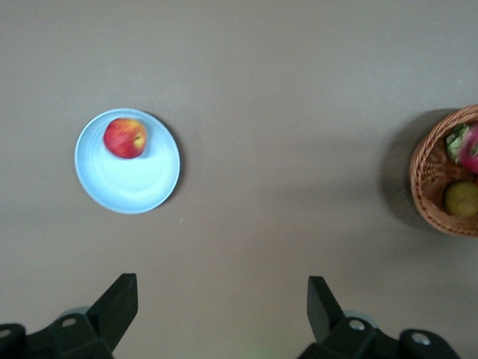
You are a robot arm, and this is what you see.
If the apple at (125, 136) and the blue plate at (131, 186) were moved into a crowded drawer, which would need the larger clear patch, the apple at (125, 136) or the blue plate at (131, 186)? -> the blue plate
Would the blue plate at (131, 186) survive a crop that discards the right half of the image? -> yes
